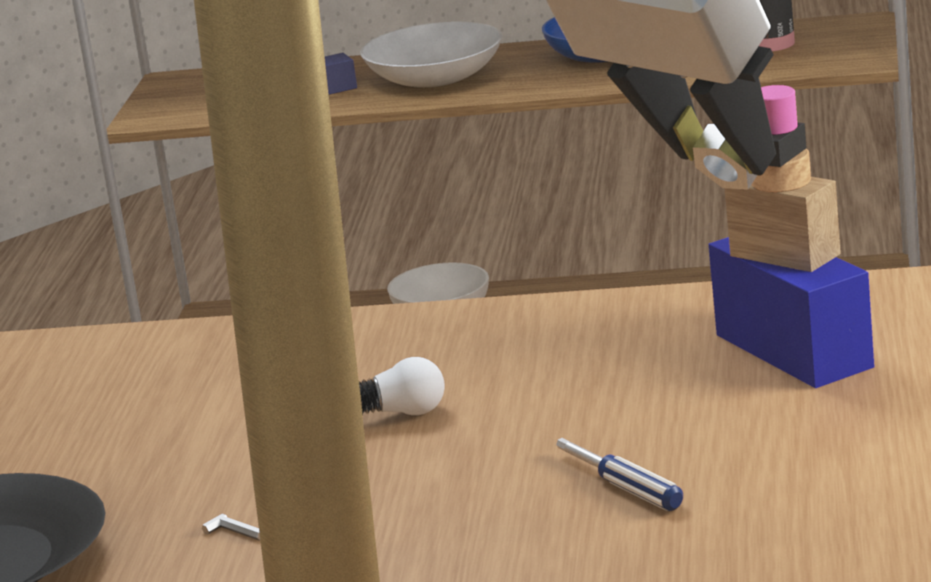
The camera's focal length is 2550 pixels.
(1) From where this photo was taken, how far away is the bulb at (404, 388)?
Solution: Roughly 1.81 metres from the viewpoint.
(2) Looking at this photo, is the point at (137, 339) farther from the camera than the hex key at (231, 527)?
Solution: Yes.
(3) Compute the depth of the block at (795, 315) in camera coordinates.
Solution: Maybe 1.79 metres.
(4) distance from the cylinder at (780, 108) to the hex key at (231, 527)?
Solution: Straight line: 0.48 metres.
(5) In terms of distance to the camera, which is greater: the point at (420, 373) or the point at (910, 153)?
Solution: The point at (910, 153) lies farther out.
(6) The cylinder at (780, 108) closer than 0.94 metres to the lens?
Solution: No.
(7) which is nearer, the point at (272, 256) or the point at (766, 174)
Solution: The closer one is the point at (272, 256).
